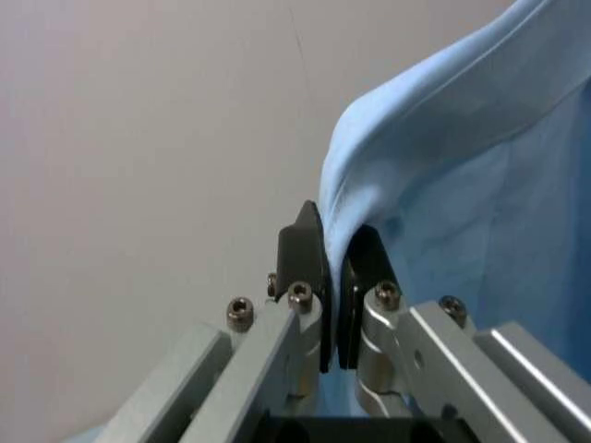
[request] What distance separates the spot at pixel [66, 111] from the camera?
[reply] 27.8 in.
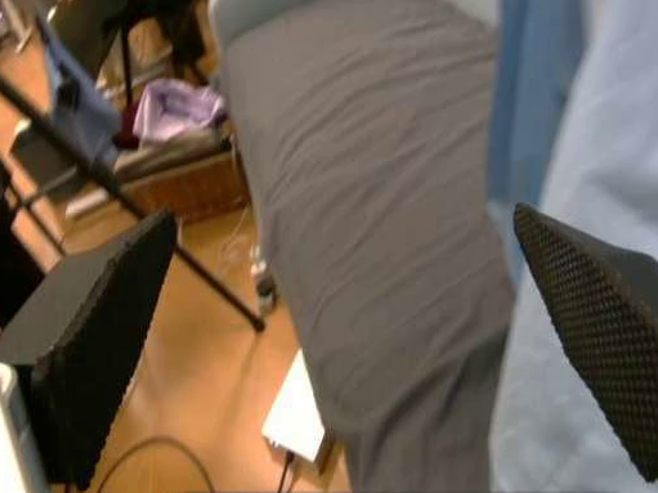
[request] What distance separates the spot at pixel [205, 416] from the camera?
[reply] 40.5 in.
